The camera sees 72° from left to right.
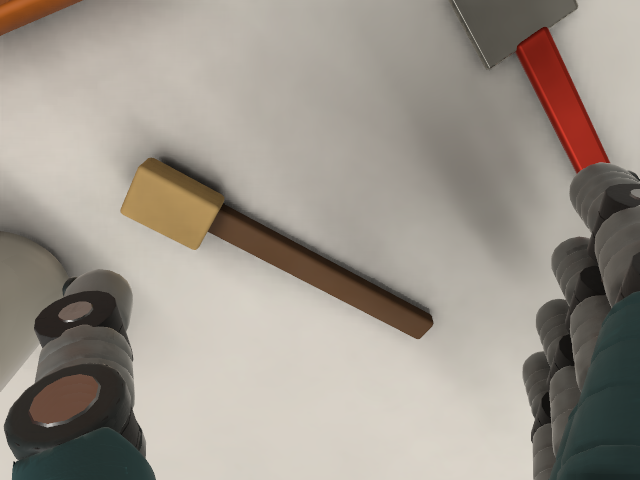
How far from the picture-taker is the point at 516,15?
0.150 meters

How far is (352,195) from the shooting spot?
188 millimetres

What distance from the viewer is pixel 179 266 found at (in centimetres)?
20.8

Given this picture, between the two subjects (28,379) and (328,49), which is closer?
(328,49)

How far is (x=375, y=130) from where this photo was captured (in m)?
0.174

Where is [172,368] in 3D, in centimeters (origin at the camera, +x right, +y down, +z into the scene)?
(-8.0, 6.9, 24.0)

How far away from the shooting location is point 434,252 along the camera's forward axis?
0.200 m

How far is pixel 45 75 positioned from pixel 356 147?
0.122 m

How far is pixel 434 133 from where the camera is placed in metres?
0.174

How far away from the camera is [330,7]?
0.154 metres

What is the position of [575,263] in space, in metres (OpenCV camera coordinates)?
(0.070, 0.006, 0.122)

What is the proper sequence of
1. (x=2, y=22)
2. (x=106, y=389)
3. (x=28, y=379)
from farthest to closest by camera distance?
(x=28, y=379), (x=2, y=22), (x=106, y=389)

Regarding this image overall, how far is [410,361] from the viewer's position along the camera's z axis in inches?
9.15

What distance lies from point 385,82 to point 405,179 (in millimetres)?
40

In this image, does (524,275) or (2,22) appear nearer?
(2,22)

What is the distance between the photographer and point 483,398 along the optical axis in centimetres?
24.4

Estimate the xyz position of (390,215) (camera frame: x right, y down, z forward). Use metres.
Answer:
(0.030, -0.011, 0.192)

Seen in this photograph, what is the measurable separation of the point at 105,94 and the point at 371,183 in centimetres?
11.0

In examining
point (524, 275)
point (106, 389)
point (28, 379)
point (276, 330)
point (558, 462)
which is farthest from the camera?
point (28, 379)

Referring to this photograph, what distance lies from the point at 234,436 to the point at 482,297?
0.166 metres

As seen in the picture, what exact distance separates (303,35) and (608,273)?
0.124 m

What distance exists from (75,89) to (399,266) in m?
0.152

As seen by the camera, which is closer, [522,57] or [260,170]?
[522,57]
